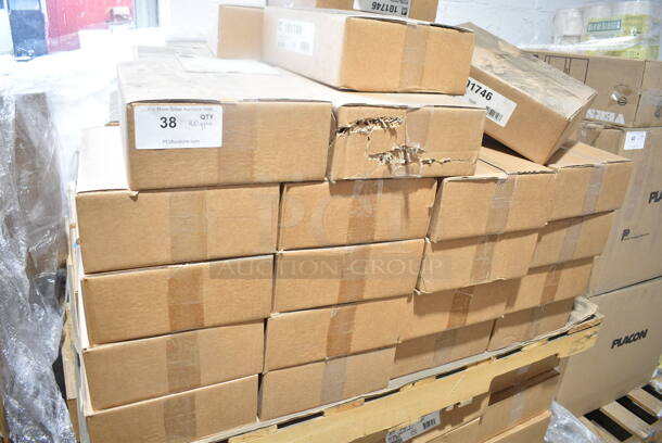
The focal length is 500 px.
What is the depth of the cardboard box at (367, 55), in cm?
100.8
